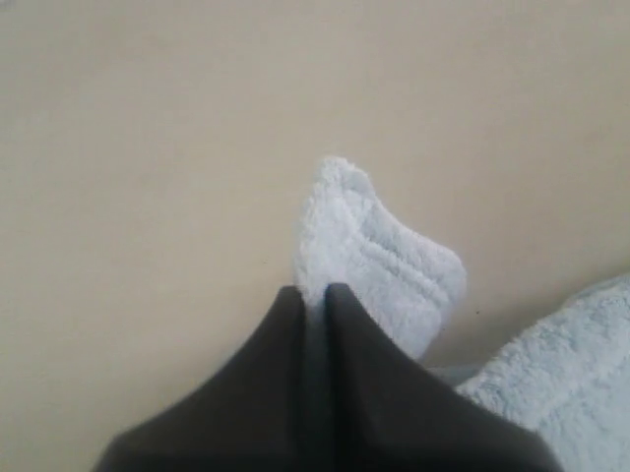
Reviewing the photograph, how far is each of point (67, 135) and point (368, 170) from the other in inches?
9.88

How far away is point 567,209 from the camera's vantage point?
1.029 feet

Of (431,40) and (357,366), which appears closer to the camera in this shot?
(357,366)

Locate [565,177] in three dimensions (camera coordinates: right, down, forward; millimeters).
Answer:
(164, -24, 317)

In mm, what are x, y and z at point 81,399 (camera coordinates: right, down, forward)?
(-171, 137, 361)

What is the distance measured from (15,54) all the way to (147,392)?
31.2cm

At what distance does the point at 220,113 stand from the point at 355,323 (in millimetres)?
309

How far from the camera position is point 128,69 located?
1.313 feet

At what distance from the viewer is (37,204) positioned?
0.40 m

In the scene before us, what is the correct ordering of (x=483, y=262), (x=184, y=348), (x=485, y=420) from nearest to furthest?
(x=485, y=420) < (x=483, y=262) < (x=184, y=348)

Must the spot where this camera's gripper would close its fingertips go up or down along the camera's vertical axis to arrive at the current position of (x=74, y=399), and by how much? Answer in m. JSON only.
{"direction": "down", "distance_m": 0.106}

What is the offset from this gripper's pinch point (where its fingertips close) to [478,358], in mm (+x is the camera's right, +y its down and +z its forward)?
(103, 59, 189)

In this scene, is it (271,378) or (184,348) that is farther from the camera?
(184,348)

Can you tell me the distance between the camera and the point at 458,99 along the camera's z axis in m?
0.34

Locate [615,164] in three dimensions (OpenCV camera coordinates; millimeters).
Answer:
(193, -32, 312)

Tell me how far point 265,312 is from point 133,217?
0.13 metres

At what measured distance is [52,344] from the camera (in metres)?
0.37

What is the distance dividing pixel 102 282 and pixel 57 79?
0.590 ft

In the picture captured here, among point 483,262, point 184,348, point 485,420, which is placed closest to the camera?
point 485,420

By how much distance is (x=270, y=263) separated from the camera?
0.35 m

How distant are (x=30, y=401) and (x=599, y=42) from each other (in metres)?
0.48

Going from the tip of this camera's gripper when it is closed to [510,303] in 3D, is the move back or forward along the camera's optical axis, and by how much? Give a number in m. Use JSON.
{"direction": "forward", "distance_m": 0.192}

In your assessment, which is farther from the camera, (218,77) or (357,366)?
(218,77)

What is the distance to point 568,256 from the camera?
309 mm

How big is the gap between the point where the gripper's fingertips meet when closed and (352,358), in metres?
0.04

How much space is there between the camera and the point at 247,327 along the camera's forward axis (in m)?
0.34

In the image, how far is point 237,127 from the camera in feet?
1.22
